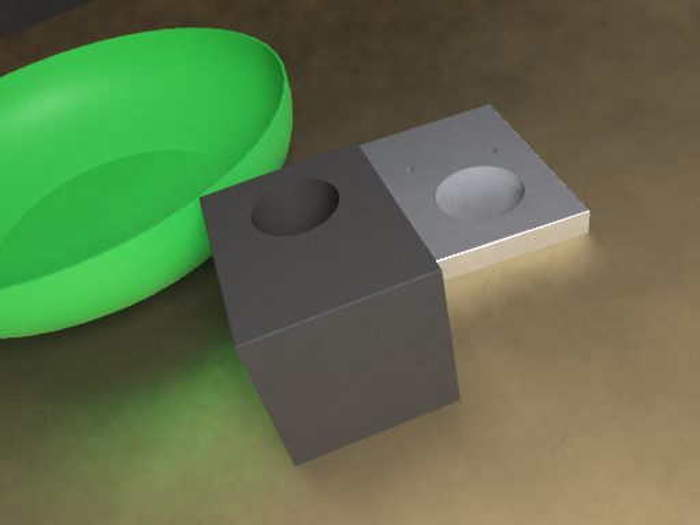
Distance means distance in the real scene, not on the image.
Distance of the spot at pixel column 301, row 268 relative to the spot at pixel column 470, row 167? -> 0.16 meters
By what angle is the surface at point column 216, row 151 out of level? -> 26 deg
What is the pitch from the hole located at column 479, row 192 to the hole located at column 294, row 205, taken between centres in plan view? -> 0.10 meters
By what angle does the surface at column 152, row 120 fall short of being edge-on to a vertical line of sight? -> 56 deg
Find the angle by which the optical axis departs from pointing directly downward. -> 48 deg
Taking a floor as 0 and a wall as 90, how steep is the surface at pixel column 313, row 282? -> 0 deg
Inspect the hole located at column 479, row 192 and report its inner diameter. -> 0.05 meters
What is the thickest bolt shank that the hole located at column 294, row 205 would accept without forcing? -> 0.04 meters
